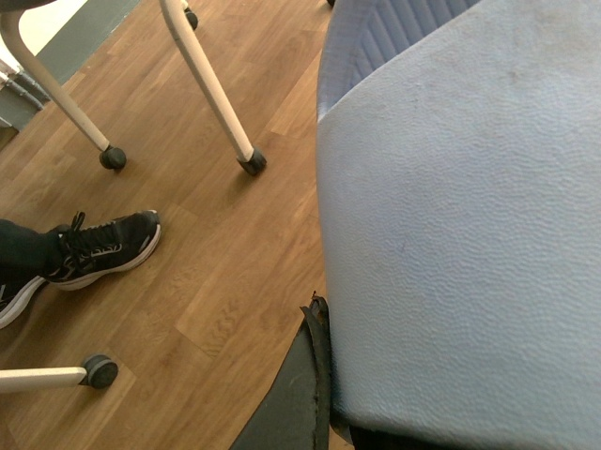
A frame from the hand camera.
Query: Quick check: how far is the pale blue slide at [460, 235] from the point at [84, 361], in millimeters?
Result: Roughly 808 millimeters in a straight line.
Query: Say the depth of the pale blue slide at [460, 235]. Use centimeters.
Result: Its depth is about 6.0 centimeters.
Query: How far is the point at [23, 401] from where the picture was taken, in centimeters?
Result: 73.6 centimeters from the camera.
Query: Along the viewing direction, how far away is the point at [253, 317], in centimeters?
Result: Its depth is about 63.3 centimeters.
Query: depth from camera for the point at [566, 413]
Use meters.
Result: Estimated at 0.052 meters.
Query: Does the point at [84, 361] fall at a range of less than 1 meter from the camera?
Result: yes
